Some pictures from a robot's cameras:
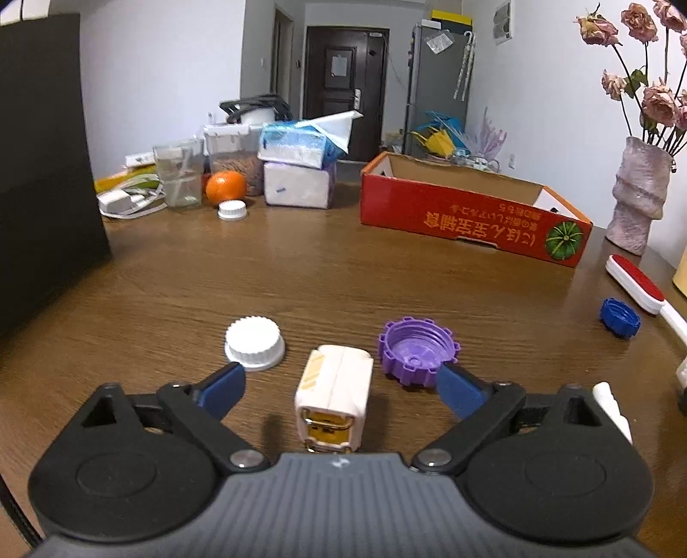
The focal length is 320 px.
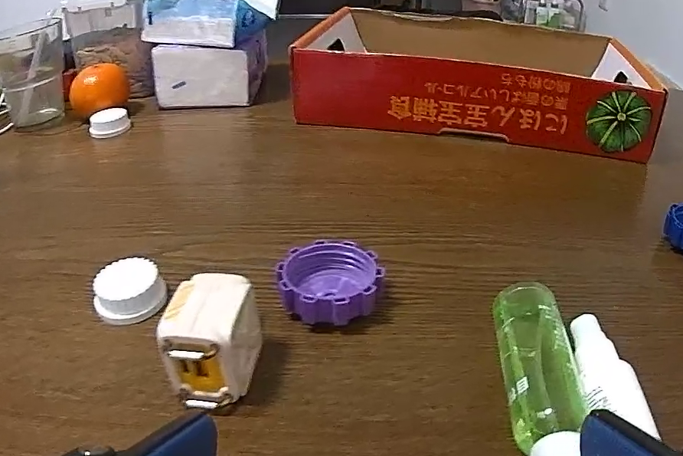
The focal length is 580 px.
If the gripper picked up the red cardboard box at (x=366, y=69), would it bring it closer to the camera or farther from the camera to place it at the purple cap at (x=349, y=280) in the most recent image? closer
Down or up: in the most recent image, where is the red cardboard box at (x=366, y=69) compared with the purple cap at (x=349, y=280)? up
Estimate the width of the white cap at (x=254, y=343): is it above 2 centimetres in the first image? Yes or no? yes
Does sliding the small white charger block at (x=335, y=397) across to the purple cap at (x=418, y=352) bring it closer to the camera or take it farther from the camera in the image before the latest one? farther
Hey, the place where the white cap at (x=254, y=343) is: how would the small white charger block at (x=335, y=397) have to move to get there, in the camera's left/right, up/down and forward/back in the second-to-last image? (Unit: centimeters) left: 5.4 centimetres, up: 1.3 centimetres, forward: 6.2 centimetres
